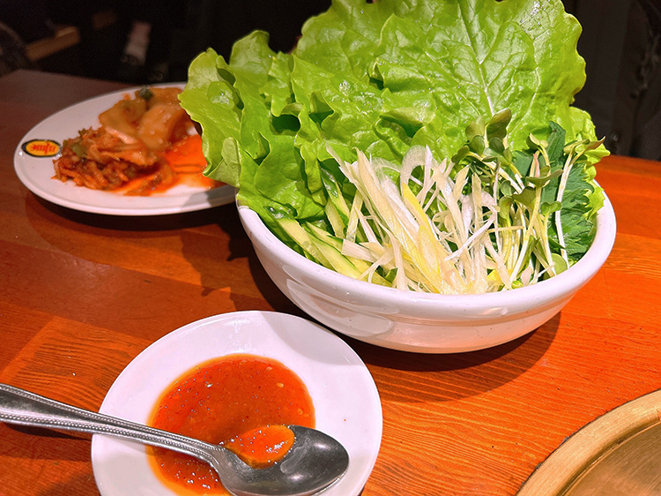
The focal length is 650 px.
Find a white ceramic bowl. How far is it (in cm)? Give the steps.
Location: (421, 309)
Edges: (281, 290), (567, 301)
Apparent size = sqrt((567 - 281)**2 + (301 - 290)**2) = 286 px
Physical size ~ 12.3 cm
Depth = focal length * physical size / apparent size = 650 * 12.3 / 286 = 28.0 cm
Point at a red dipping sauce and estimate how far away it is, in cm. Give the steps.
Location: (228, 417)
Edges: (151, 462), (299, 379)
Apparent size = sqrt((299 - 151)**2 + (462 - 379)**2) = 170 px
Physical size ~ 7.4 cm
Depth = focal length * physical size / apparent size = 650 * 7.4 / 170 = 28.3 cm
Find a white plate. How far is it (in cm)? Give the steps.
Location: (258, 338)
Edges: (102, 409), (369, 378)
Apparent size = sqrt((369 - 102)**2 + (409 - 378)**2) = 269 px
Physical size ~ 12.1 cm
Depth = focal length * physical size / apparent size = 650 * 12.1 / 269 = 29.2 cm
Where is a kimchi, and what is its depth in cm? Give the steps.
Location: (135, 146)
Edges: (55, 172), (193, 126)
Apparent size = sqrt((193 - 55)**2 + (172 - 126)**2) = 145 px
Physical size ~ 10.1 cm
Depth = focal length * physical size / apparent size = 650 * 10.1 / 145 = 45.3 cm
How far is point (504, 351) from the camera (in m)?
0.331
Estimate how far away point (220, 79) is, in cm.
35.6
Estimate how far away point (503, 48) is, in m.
0.364
